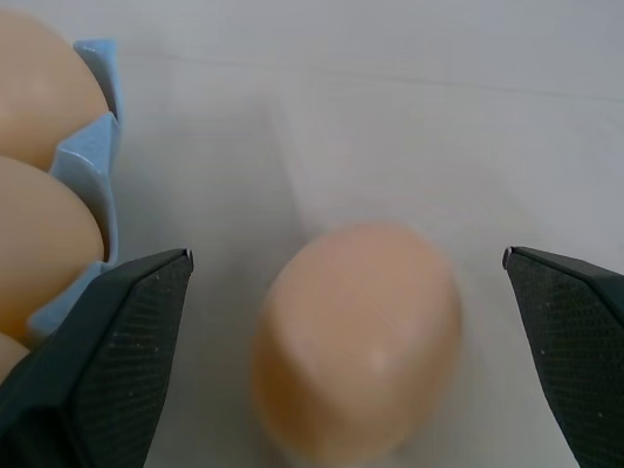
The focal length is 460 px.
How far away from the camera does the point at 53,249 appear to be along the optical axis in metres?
0.084

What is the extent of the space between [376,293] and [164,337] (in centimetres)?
4.0

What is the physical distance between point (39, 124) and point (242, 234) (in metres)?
0.058

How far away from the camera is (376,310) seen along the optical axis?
0.081 m

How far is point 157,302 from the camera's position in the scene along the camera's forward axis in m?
0.083

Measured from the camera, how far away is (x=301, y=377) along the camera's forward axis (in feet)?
0.256

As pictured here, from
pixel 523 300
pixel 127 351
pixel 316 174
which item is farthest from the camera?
pixel 316 174

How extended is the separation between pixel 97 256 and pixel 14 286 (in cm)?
1.8

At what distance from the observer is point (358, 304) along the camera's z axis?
3.24 inches

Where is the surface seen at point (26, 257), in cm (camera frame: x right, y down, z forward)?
(-5.0, 0.4, 8.0)

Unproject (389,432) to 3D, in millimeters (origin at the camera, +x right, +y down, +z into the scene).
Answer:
(15, 37, 86)

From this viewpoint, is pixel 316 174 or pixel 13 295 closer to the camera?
pixel 13 295

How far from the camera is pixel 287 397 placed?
0.081 meters

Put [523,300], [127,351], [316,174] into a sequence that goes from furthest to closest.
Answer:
[316,174] > [523,300] > [127,351]

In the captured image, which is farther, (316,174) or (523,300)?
(316,174)

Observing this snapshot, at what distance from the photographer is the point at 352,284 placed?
8.4cm

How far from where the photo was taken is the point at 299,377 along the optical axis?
3.09 inches

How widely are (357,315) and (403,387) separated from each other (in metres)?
0.015

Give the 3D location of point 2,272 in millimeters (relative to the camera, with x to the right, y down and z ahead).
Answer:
(-52, 6, 78)

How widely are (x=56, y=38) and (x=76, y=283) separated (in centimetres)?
6.7

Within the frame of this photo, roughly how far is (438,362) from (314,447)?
28 millimetres

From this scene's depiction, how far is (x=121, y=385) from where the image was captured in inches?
2.58

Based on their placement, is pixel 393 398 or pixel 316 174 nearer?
pixel 393 398
